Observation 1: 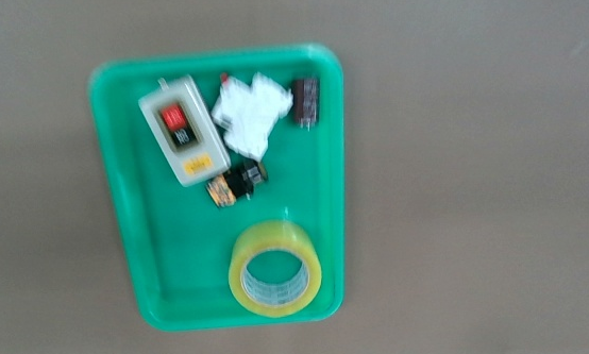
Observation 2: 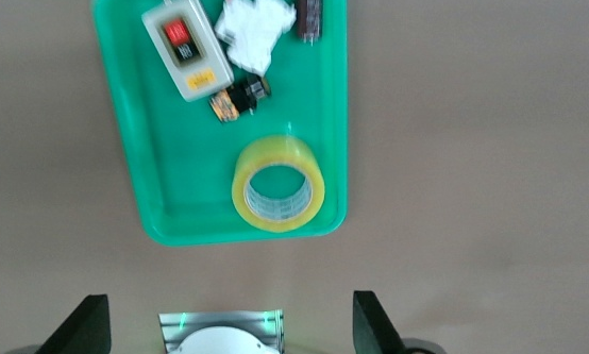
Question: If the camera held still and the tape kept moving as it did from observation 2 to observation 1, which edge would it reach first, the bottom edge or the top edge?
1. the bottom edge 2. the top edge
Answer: 1.

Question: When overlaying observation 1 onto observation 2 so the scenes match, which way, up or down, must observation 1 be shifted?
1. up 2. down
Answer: 1.

